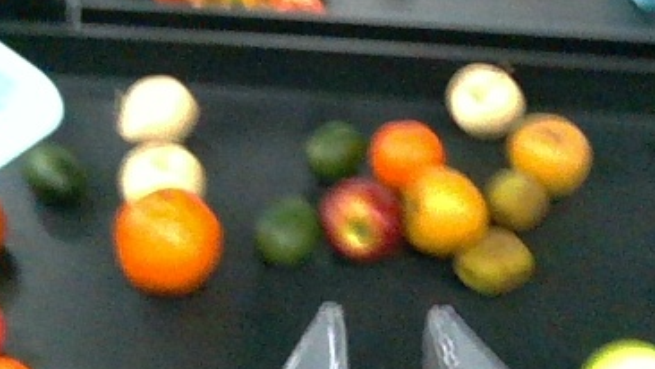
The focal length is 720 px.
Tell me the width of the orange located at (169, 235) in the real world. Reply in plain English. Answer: The estimated width of the orange located at (169, 235) is 9.8cm.
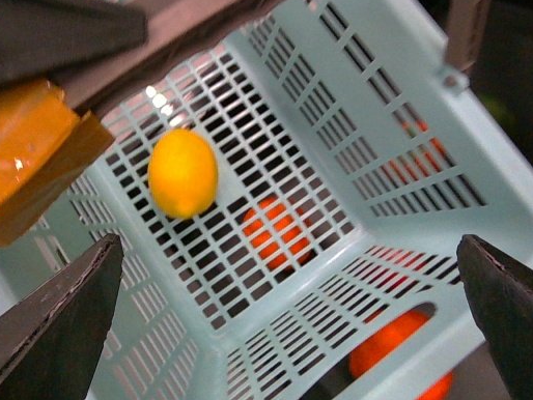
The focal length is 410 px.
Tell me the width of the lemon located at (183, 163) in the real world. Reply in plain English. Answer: The estimated width of the lemon located at (183, 163) is 6.3cm.
